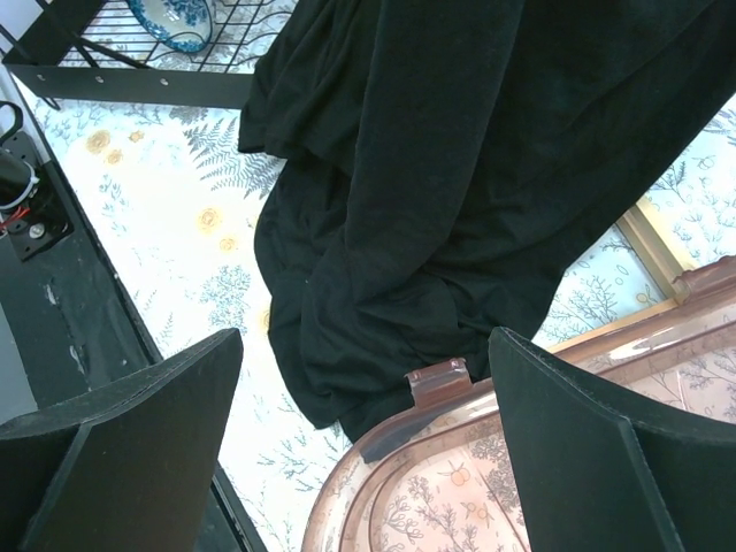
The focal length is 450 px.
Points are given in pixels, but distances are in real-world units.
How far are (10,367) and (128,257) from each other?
0.165m

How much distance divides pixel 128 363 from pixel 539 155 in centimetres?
41.9

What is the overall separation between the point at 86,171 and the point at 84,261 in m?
0.127

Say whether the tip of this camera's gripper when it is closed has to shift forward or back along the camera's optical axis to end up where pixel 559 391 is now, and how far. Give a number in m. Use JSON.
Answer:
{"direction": "back", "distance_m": 0.055}

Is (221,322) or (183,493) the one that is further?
(221,322)

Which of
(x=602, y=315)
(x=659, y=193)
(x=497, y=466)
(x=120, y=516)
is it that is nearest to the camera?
(x=120, y=516)

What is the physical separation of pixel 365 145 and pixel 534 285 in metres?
0.208

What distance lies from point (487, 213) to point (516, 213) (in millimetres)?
23

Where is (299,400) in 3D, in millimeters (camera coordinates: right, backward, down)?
(-60, -393, 104)

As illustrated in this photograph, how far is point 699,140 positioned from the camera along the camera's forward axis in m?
0.426

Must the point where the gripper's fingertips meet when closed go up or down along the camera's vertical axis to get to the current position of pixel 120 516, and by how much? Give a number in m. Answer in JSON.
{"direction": "down", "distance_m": 0.022}

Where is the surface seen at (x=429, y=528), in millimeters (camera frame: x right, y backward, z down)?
(48, -349, 193)

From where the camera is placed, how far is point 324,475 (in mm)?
378

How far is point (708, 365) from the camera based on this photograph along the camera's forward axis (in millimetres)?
354

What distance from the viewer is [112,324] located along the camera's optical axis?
46.9 centimetres

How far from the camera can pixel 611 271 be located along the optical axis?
395 mm

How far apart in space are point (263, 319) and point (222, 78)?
0.812 feet

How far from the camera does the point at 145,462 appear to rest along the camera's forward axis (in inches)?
3.39

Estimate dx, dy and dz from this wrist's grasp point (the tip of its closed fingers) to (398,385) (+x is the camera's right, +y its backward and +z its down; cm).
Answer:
(2.5, -20.6, 6.3)

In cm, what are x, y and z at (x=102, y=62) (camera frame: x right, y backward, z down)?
(-35.4, -59.6, -29.1)

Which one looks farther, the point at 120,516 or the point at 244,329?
the point at 244,329

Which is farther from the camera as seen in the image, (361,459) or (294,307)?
(294,307)

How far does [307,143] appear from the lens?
0.390 m

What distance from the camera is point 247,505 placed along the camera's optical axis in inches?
15.00

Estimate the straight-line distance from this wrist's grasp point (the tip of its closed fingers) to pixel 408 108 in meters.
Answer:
0.131

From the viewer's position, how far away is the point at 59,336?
0.476 meters

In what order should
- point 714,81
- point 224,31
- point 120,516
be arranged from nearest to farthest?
point 120,516, point 714,81, point 224,31
